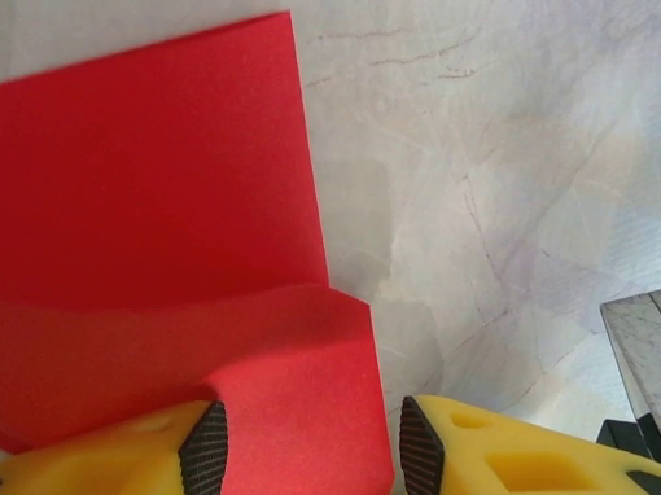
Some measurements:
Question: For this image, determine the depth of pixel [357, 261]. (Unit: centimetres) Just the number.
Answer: 10.4

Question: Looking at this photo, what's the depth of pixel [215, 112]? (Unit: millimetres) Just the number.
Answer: 71

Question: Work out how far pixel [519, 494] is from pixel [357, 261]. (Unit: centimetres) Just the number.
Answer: 5.3

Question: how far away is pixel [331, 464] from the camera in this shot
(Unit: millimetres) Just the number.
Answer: 122

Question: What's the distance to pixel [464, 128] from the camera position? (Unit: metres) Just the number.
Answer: 0.111

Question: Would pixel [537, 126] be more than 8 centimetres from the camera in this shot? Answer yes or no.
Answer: yes

